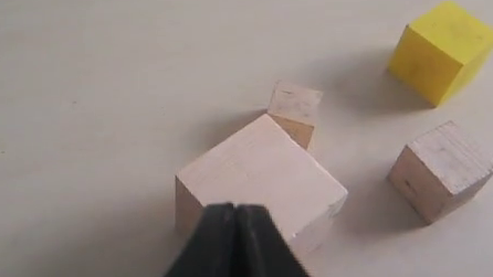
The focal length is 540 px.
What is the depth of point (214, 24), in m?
0.54
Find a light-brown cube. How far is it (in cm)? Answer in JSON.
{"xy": [441, 169], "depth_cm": 39.7}
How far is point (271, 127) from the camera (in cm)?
37.2
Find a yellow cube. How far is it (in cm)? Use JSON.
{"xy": [443, 46], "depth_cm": 46.6}
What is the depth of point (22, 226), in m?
0.40
